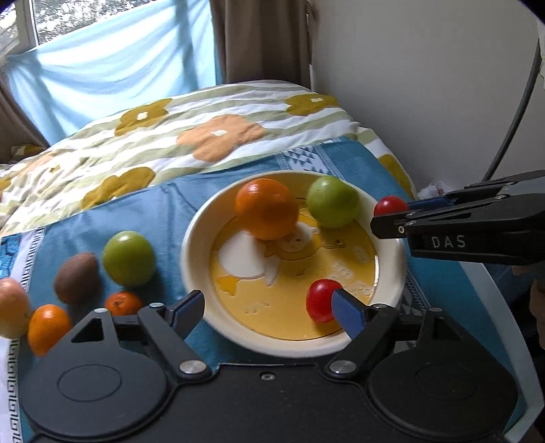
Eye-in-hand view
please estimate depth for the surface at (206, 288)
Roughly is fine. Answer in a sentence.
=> The camera's distance to the surface at (206, 288) comes out to 8 inches.
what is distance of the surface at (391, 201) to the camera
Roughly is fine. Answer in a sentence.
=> The z-distance from the camera to the surface at (391, 201) is 7 inches.
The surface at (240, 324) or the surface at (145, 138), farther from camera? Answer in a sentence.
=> Given the surface at (240, 324) and the surface at (145, 138), the farther one from the lens is the surface at (145, 138).
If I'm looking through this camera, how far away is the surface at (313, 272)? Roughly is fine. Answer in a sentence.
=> The picture puts the surface at (313, 272) at a depth of 9 inches.
